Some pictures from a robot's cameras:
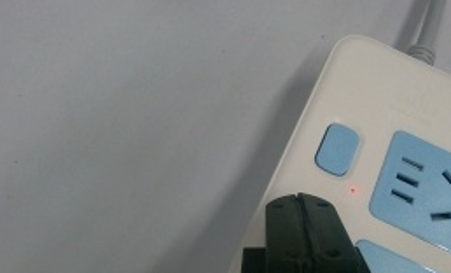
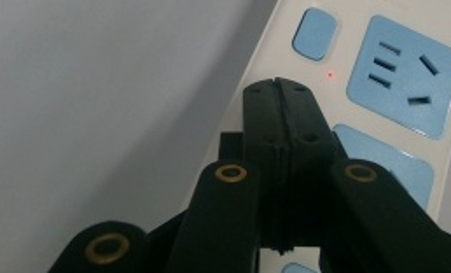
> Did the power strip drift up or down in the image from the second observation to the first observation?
down
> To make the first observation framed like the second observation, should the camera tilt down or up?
down
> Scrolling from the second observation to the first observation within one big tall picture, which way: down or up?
up
